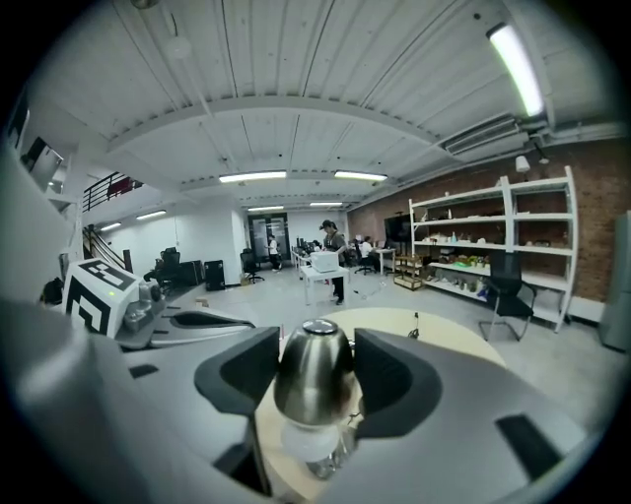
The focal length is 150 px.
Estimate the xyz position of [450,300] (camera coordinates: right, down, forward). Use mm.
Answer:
(2290, 793, 1990)

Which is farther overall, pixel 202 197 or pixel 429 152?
pixel 202 197

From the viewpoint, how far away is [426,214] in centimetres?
286.4

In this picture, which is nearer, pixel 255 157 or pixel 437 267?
pixel 255 157

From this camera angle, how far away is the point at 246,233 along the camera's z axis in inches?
202.34

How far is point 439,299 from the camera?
2123mm

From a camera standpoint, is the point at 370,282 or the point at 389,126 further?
the point at 370,282

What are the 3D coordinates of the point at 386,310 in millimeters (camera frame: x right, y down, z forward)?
(444, 356, 861)

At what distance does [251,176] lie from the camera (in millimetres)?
2230

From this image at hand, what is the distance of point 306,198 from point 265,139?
3036 millimetres

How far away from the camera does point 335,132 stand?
1828 mm

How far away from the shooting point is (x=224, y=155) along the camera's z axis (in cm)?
198.2

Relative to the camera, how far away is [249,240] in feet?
17.025

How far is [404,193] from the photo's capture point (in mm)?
3601

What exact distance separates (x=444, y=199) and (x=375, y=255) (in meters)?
2.704

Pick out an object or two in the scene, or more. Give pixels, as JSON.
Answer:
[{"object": "white bulb", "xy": [309, 440]}]

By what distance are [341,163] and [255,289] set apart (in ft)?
12.024

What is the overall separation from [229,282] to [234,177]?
300.0cm
